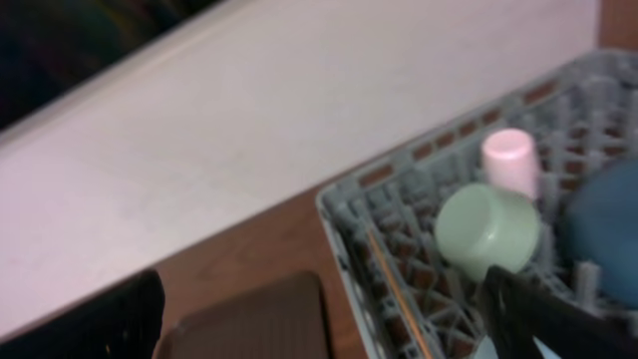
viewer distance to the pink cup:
40.2 centimeters
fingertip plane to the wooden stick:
23.0 centimeters
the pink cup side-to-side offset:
right 23.9 centimeters
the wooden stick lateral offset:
right 11.2 centimeters
